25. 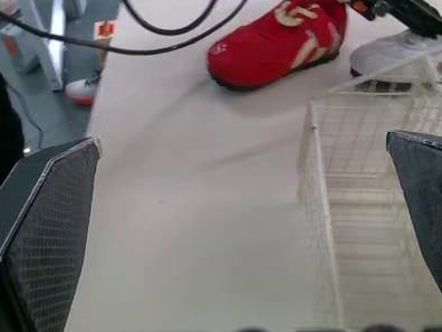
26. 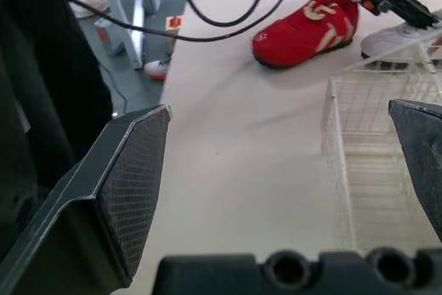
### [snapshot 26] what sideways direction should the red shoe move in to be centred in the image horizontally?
left

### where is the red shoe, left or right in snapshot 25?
right

